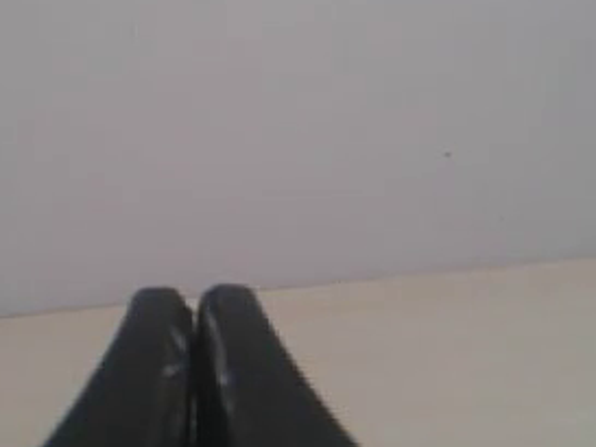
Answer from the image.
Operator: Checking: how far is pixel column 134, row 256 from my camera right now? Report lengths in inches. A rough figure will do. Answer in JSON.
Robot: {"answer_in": 27}
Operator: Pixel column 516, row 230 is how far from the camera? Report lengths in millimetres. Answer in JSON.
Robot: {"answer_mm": 694}
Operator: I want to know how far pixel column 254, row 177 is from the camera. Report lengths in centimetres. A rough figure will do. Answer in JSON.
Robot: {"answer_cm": 67}
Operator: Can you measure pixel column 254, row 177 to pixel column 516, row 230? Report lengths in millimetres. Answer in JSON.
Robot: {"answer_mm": 165}
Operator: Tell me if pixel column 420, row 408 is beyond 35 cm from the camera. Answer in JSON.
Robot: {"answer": true}
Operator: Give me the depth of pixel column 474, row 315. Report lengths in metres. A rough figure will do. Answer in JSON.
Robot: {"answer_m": 0.66}
